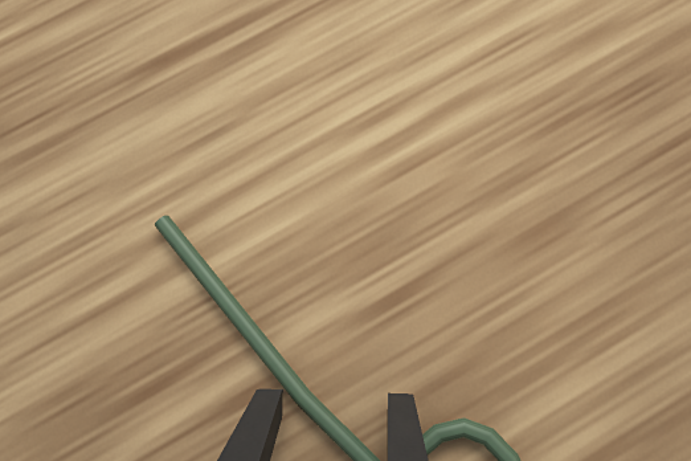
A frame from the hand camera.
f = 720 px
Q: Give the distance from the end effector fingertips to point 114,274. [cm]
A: It's 6.6 cm.
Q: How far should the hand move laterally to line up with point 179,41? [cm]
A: Roughly 4.7 cm to the left for point 179,41.
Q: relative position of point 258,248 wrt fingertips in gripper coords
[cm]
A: Move the gripper 2.1 cm to the left, 3.2 cm up and 2.1 cm forward.
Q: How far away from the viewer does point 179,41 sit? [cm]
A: Maybe 20.2 cm.
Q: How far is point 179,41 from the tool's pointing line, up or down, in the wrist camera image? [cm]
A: I'd say 8.4 cm up.
